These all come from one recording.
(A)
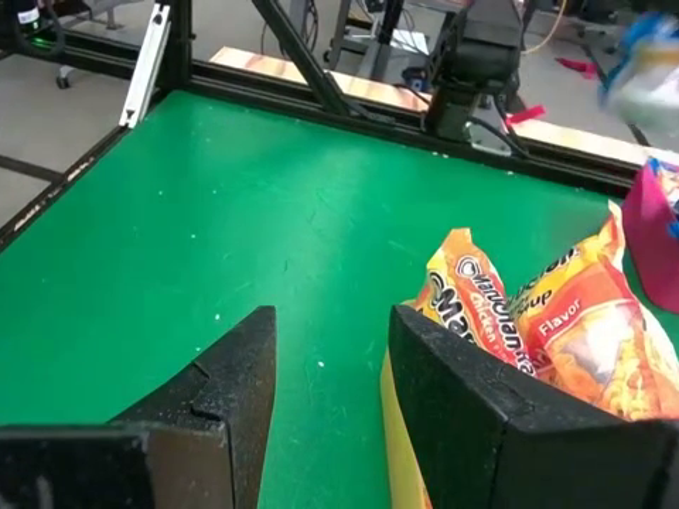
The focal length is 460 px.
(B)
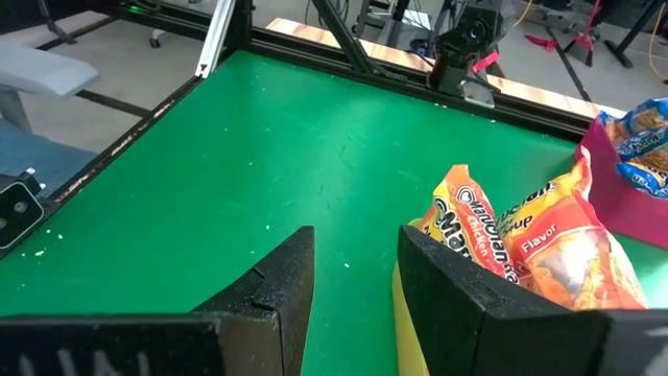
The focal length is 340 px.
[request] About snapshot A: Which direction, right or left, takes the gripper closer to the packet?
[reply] right
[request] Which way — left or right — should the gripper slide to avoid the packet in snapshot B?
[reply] left
